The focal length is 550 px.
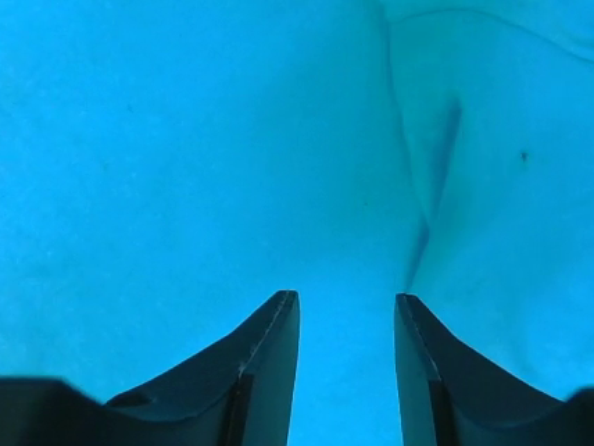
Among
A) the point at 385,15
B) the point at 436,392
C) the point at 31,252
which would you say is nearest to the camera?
the point at 436,392

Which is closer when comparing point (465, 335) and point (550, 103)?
point (550, 103)

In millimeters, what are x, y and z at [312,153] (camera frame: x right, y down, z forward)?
(6, -24, 188)

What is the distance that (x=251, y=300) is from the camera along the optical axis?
20.5cm

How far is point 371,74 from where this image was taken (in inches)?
7.09

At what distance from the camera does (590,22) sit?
0.174 meters

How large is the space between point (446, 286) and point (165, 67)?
4.96 inches

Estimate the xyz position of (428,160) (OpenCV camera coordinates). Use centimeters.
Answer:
(4.6, -2.2, 18.8)

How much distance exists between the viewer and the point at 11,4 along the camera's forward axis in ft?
0.569

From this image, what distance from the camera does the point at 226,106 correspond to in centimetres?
18.3

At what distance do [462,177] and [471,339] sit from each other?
0.068 m

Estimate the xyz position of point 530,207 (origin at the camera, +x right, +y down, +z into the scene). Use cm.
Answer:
(8.7, -0.6, 19.5)

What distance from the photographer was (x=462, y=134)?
18.5 centimetres

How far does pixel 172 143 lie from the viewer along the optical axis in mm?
187

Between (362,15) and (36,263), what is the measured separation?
14.0cm

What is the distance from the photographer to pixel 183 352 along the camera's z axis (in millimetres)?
212

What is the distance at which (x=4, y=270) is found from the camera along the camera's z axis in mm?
200

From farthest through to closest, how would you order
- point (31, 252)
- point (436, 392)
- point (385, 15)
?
1. point (31, 252)
2. point (385, 15)
3. point (436, 392)

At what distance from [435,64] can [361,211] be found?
0.184ft

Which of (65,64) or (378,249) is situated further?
(378,249)

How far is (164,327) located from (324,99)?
10.2cm

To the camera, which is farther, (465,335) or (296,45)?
(465,335)
